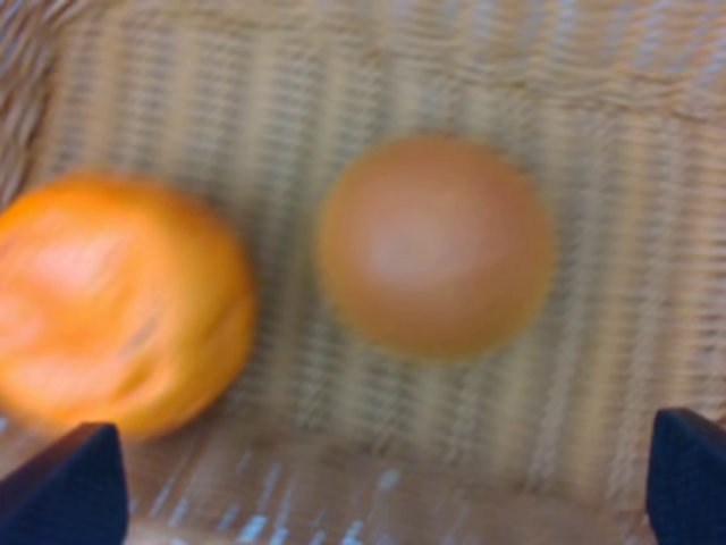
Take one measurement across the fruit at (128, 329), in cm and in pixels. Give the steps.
Actual span: about 6.4 cm
Opposite edges: (128, 177), (128, 436)
Span in pixels = 436 - 177 = 259 px
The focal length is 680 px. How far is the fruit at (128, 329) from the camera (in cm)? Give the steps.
Depth = focal length * actual span / span in pixels = 680 * 6.4 / 259 = 16.8 cm
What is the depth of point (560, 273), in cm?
21.9
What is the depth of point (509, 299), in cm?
17.5
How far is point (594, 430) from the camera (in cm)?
21.5
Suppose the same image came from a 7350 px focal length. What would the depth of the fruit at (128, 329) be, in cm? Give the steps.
Depth = focal length * actual span / span in pixels = 7350 * 6.4 / 259 = 181.6 cm
